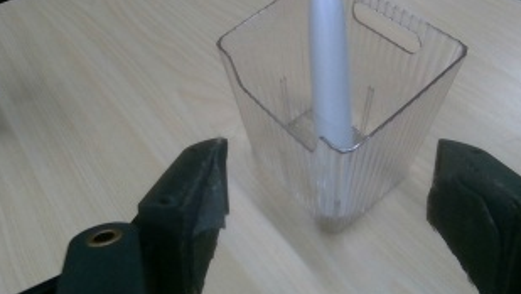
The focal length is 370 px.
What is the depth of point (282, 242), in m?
0.248
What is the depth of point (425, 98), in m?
0.182
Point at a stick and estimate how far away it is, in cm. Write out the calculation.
Location: (327, 44)
Edges: (313, 83), (350, 81)
Apparent size = √((350 − 313)² + (83 − 81)²) = 37 px
True size ≈ 2.3 cm
Distance from the camera = focal length × true size ÷ apparent size = 370 × 2.3 ÷ 37 = 23.0 cm
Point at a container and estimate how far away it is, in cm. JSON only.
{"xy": [277, 80], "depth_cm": 26.5}
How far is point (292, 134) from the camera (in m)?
0.195
